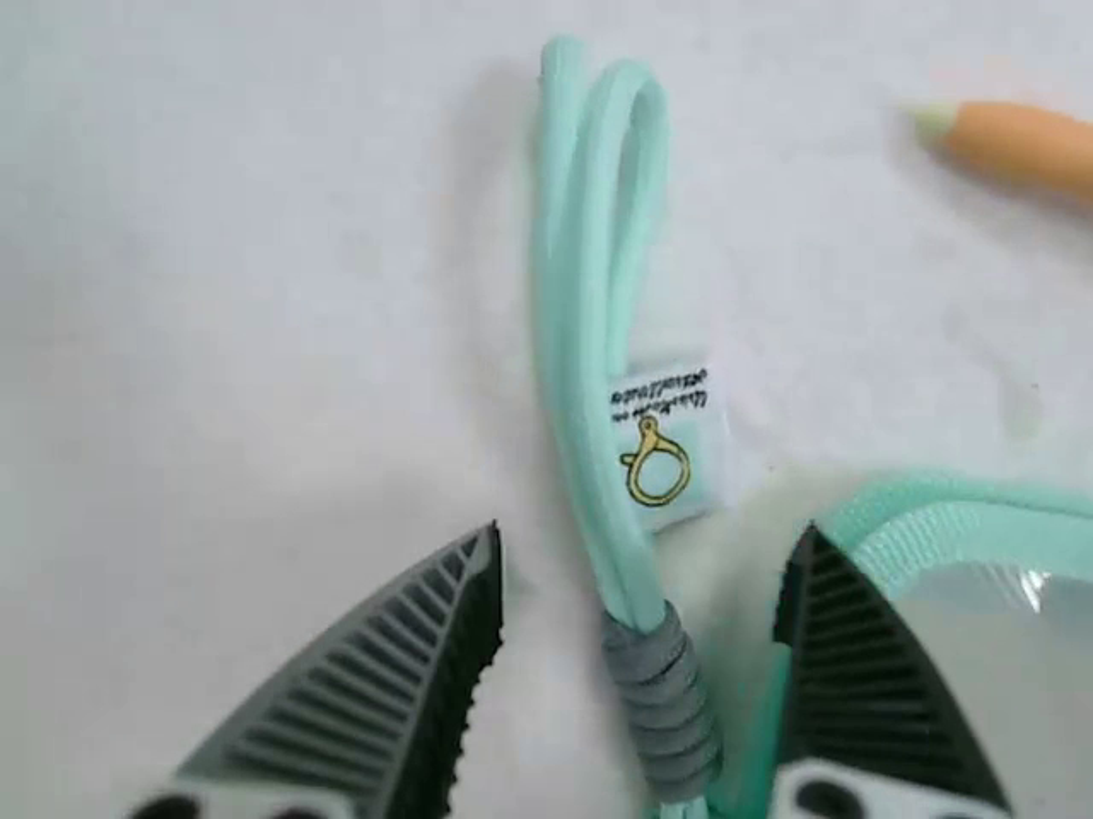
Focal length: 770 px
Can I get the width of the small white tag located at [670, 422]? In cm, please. ~2.1 cm
